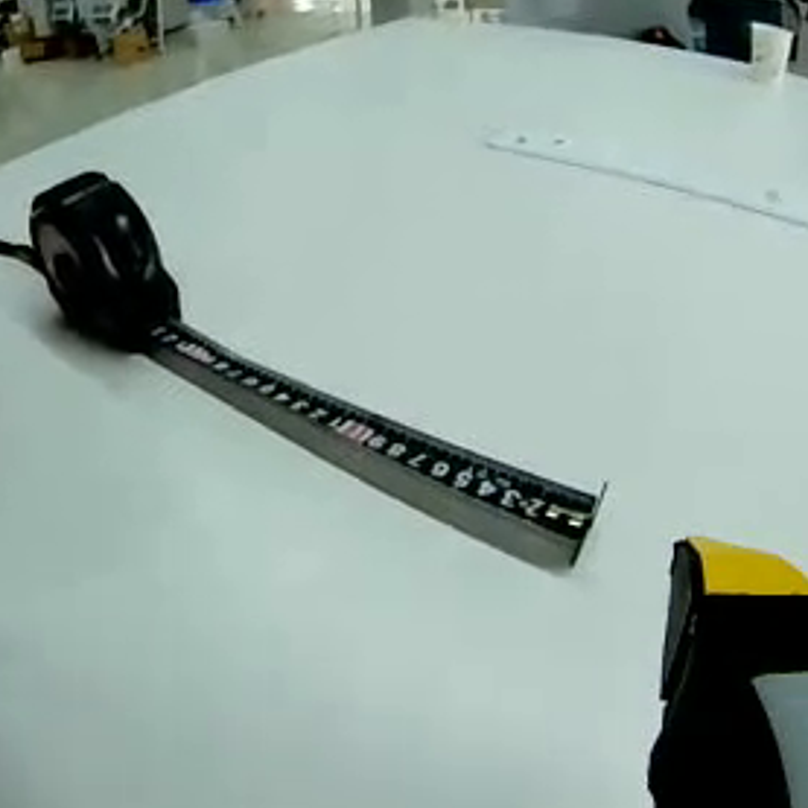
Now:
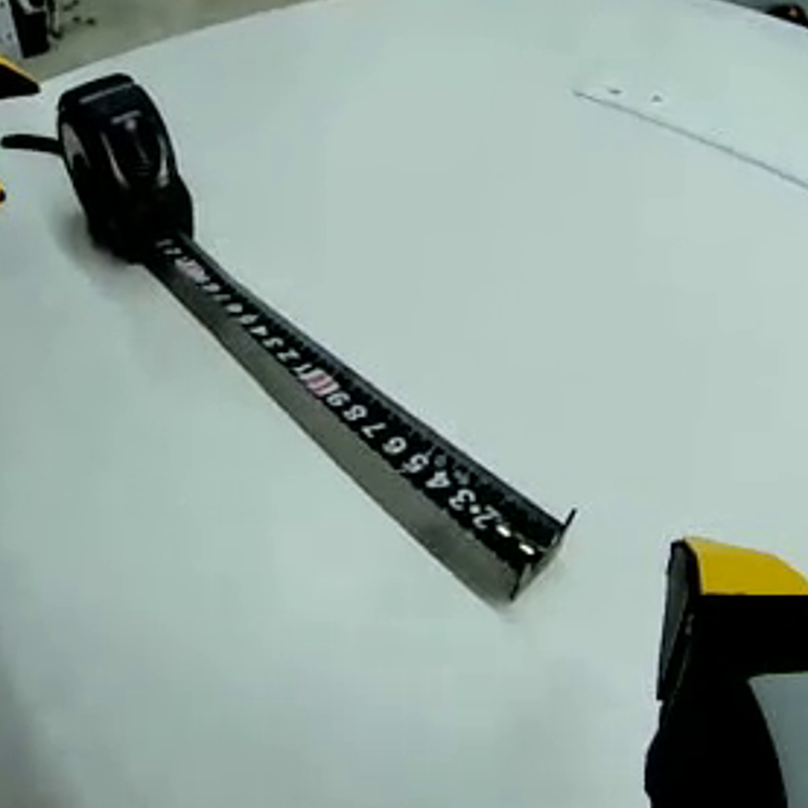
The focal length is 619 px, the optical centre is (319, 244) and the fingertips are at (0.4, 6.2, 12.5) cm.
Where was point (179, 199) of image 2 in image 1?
[165, 289]
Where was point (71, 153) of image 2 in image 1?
[52, 254]
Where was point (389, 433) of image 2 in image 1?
[431, 460]
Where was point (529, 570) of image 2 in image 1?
[585, 536]
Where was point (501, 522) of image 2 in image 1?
[547, 507]
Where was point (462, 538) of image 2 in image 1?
[520, 527]
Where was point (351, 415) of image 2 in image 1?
[394, 453]
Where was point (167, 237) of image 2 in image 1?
[160, 325]
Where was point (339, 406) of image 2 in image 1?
[381, 448]
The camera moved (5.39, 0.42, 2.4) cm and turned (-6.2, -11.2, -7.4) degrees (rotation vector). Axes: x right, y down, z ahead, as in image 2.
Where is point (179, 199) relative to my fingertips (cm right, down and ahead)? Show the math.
Same point in image 1: (165, 289)
Lens distortion: small
Without the rotation = (165, 289) rotated by (6.2, 11.2, 7.4) degrees = (289, 210)
Disparity in x = 289 − 179 = 110 px
Pixels from centre = 289 − 319 = -30 px
Depth = (focal length × move right − pixels from centre × move ahead) / disparity = (619 × 5.39 − (-30) × 2.4) / 110 = (3336.41 − (-72)) / 110 = 3408.41 / 110 = 31.0 cm
Right of the camera ≈ -7.2 cm
Down from the camera ≈ -2.3 cm
From the fingertips = (right, down, depth) − fingertips = (-7.2, -2.3, 31.0) − (0.4, 6.2, 12.5) = (-7.6, -8.5, 18.5) cm
Between the fingers? no
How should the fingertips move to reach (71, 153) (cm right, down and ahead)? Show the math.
Same point in image 1: (52, 254)
Lens distortion: large, but it has little effect on this depth
Without the rotation = (52, 254) rotated by (6.2, 11.2, 7.4) degrees = (190, 163)
Disparity in x = 190 − 71 = 119 px
Pixels from centre = 190 − 319 = -129 px
Depth = (focal length × move right − pixels from centre × move ahead) / disparity = (619 × 5.39 − (-129) × 2.4) / 119 = (3336.41 − (-309.6)) / 119 = 3646.01 / 119 = 30.6 cm
Right of the camera ≈ -13.1 cm
Down from the camera ≈ -4.9 cm
From the fingertips = (right, down, depth) − fingertips = (-13.1, -4.9, 30.6) − (0.4, 6.2, 12.5) = (-13.5, -11.1, 18.1) cm
Between the fingers? no
